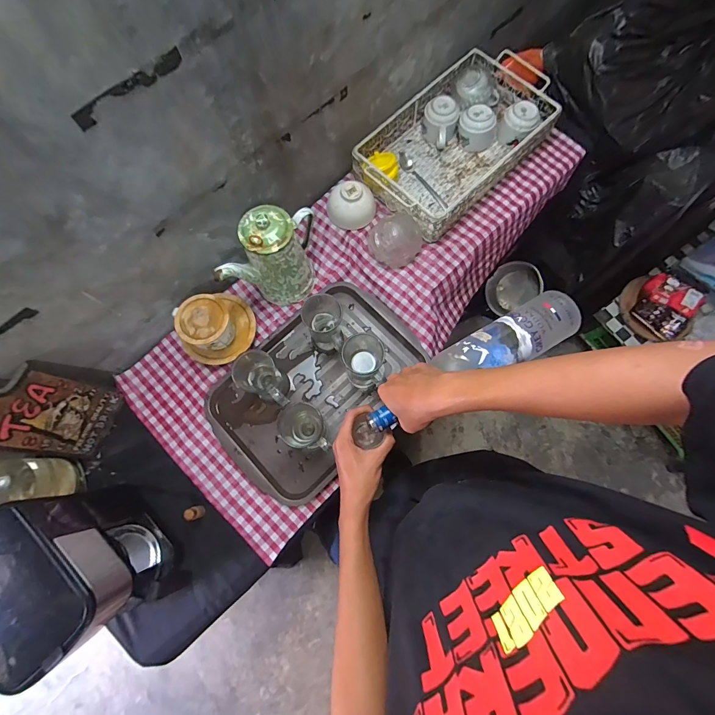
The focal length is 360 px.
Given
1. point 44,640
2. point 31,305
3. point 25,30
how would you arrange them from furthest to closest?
1. point 31,305
2. point 44,640
3. point 25,30

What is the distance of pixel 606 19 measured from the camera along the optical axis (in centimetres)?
73.3

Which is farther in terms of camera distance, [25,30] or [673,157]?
[673,157]

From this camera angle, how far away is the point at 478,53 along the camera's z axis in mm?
838

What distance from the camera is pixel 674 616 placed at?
0.186m

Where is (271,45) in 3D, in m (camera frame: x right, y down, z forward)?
(-0.123, -0.447, 0.514)

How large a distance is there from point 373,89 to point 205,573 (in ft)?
3.249

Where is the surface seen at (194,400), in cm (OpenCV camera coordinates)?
(-34.1, 9.0, 75.4)

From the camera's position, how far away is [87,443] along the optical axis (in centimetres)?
70.7

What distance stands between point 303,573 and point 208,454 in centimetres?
87.6

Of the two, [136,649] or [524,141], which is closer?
[136,649]

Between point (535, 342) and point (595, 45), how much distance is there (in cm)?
72.2

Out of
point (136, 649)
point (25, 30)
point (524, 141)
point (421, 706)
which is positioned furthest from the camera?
point (524, 141)

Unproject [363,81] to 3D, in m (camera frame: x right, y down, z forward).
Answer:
(0.011, -0.534, 0.695)

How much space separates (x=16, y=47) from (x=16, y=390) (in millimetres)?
478

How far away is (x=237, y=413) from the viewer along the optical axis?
0.749 metres

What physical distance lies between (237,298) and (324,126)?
0.390 m

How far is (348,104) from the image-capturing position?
0.708 meters

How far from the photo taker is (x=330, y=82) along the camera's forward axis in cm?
64.3

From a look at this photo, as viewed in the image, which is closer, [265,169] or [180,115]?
[180,115]

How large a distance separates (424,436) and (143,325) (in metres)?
1.088

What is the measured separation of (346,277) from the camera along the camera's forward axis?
0.820 m

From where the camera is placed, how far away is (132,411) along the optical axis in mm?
754
